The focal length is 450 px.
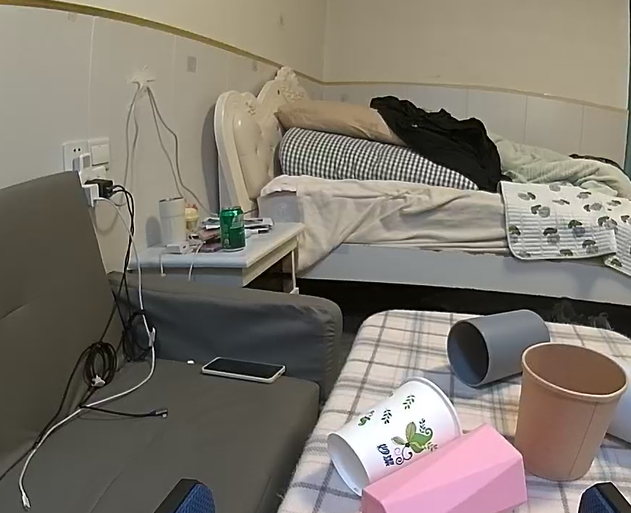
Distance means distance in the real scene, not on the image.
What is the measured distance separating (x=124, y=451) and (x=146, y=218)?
808 millimetres

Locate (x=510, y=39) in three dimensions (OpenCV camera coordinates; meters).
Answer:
(1.201, -1.544, 2.578)

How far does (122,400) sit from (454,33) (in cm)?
288.5

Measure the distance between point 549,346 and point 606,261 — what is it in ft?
4.265

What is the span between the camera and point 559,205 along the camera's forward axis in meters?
1.421

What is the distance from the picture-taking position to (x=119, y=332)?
938mm

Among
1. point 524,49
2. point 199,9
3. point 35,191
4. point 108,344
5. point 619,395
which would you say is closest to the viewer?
point 619,395

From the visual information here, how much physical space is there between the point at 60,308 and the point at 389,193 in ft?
3.771

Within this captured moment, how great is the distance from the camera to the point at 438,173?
1640 mm

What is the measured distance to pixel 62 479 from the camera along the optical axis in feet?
1.861

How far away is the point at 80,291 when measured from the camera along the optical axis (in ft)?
2.792

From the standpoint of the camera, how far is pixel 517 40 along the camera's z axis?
256.6 cm

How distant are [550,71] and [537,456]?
300.7 centimetres

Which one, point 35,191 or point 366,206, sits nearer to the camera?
point 35,191

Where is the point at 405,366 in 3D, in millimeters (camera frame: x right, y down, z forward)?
(100, 122, 484)

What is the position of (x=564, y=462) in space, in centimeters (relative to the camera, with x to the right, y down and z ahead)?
(18.8, 15.1, 27.4)

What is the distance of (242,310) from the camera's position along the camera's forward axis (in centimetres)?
90.5

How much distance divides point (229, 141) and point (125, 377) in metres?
0.982

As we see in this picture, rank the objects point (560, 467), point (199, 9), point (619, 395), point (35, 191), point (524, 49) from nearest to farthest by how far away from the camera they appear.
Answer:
point (619, 395)
point (560, 467)
point (35, 191)
point (199, 9)
point (524, 49)

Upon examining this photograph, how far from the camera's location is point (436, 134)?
173.8cm

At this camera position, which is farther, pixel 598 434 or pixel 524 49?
pixel 524 49

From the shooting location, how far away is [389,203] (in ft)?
5.135

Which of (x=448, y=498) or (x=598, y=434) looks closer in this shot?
(x=448, y=498)
